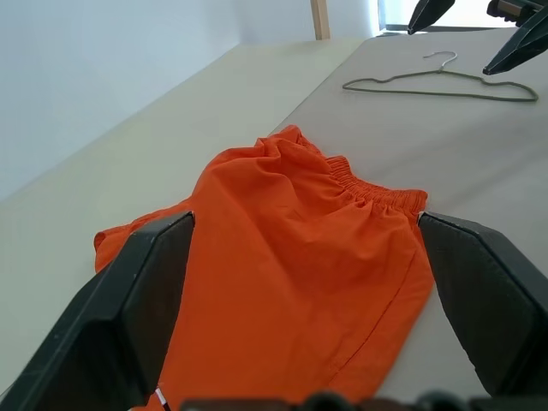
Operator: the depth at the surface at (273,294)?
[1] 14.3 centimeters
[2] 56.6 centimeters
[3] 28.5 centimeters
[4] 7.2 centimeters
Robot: [3] 28.5 centimeters
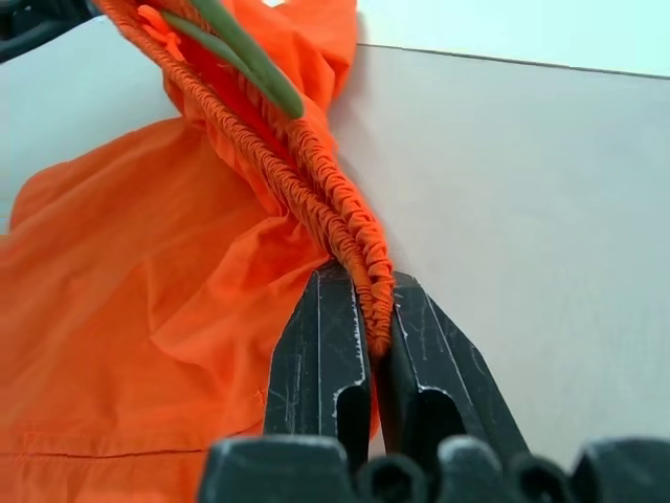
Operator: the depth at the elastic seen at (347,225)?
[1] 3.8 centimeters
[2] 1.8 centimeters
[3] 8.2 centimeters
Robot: [3] 8.2 centimeters
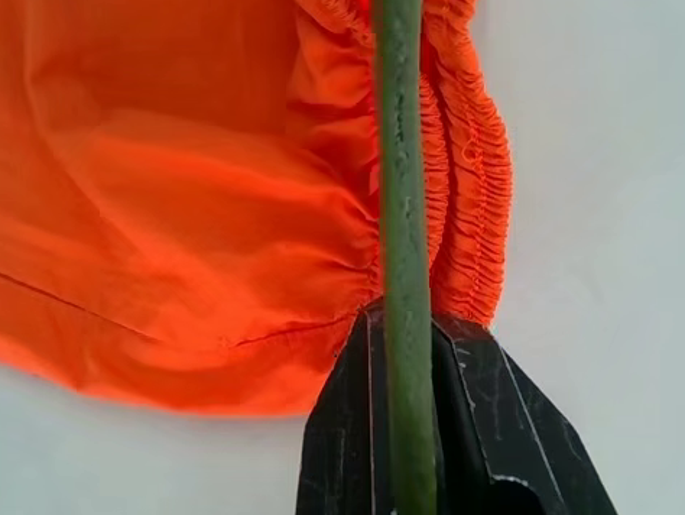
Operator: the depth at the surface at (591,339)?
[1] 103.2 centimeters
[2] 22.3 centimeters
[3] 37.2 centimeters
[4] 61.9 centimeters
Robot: [2] 22.3 centimeters
